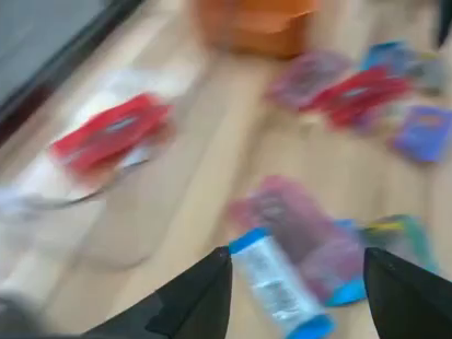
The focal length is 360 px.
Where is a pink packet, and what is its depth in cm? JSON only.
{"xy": [323, 249], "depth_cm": 27.5}
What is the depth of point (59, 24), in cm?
43.3
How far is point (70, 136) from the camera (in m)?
0.338
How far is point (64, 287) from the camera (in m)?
0.262
